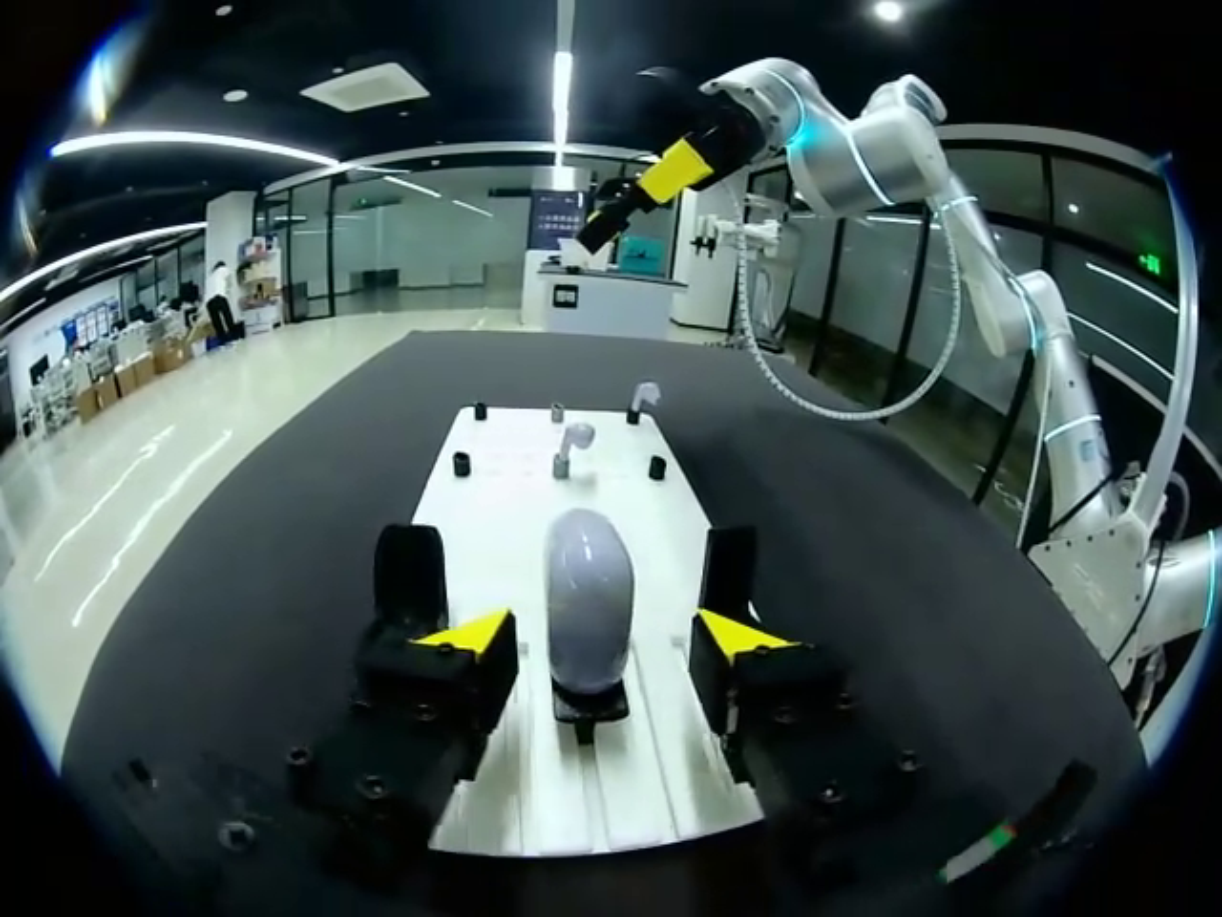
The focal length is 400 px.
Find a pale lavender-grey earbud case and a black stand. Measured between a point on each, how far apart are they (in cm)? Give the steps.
Pale lavender-grey earbud case: pixel (589, 597), depth ≈ 8.9 cm
Black stand: pixel (590, 711), depth ≈ 9.5 cm
Offset in the image plane ≈ 3.7 cm
Depth offset = 9.5 - 8.9 = 0.6 cm
Distance = √(offset in the image plane² + depth offset²) = √(3.7² + 0.6²) = 3.7 cm
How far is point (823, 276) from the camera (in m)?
3.02
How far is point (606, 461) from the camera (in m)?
0.28
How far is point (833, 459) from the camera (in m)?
0.33
